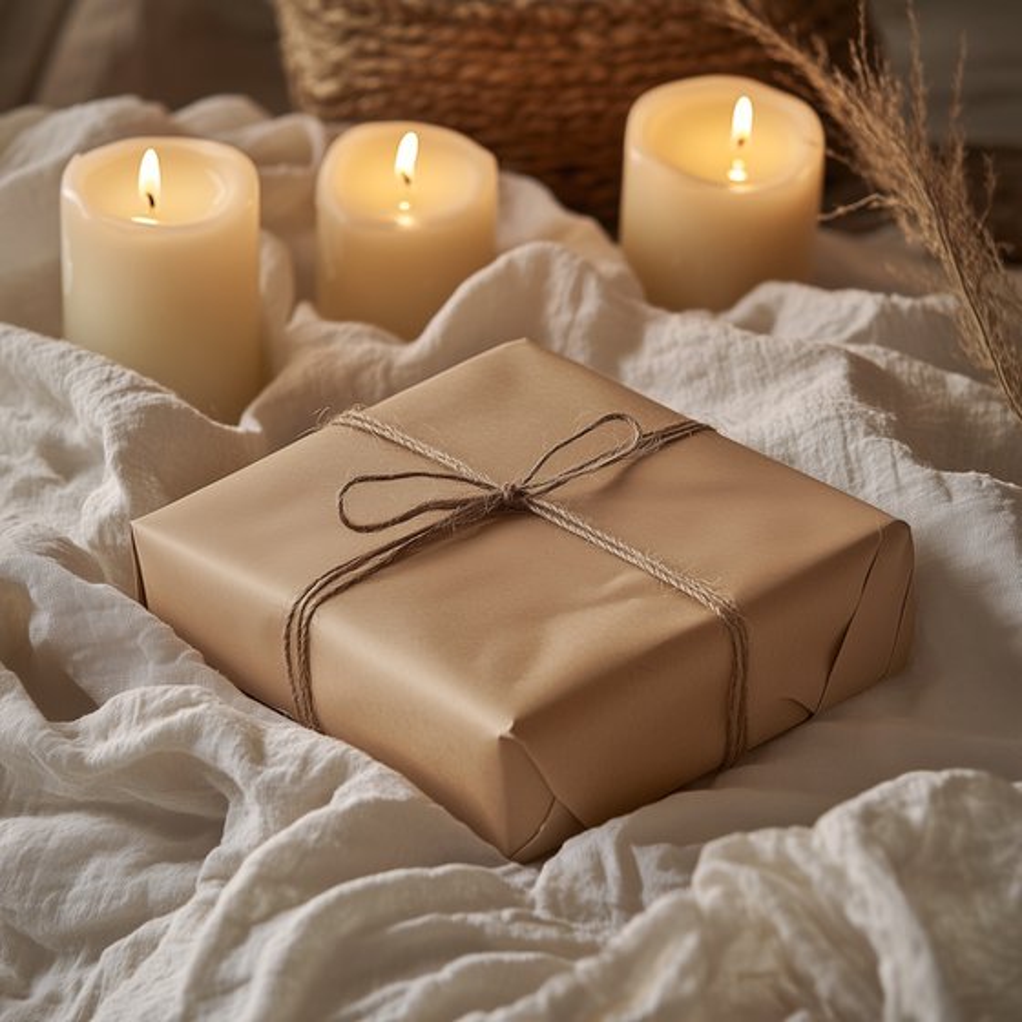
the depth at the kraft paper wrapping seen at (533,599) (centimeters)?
That's 96.0 centimeters.

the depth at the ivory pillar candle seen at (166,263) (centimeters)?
That's 113.0 centimeters.

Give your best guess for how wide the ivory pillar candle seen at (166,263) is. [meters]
Looks like 0.077 meters.

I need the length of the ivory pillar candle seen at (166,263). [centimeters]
11.0 centimeters or so.

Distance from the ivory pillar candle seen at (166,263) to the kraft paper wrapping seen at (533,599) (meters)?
approx 0.248 meters

